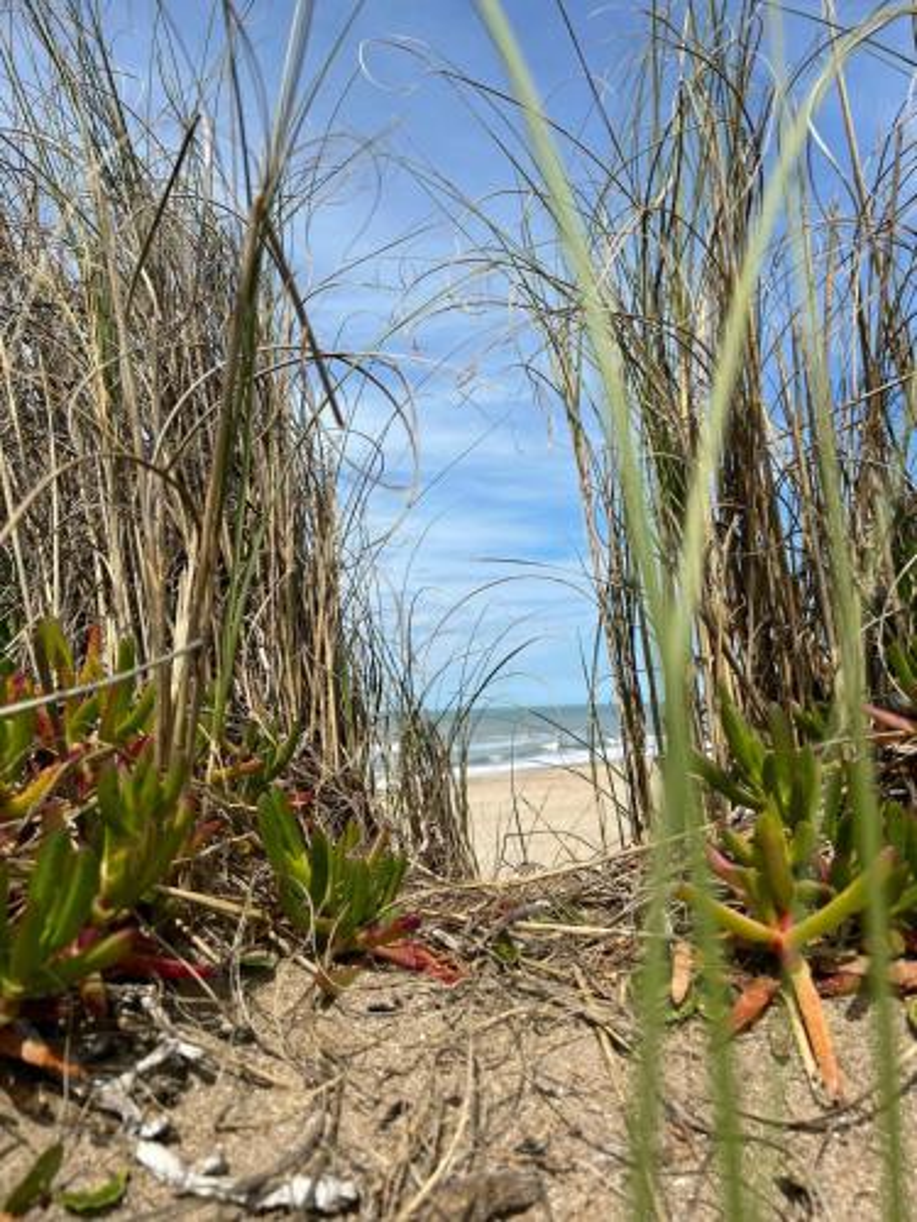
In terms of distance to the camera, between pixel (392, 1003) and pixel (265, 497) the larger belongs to pixel (265, 497).
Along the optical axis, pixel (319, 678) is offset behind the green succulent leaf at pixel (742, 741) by 28 centimeters.
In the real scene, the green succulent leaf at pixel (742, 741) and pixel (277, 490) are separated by 45 centimeters, point to point.
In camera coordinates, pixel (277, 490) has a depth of 147 centimeters.
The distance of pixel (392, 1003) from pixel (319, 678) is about 42 centimeters.
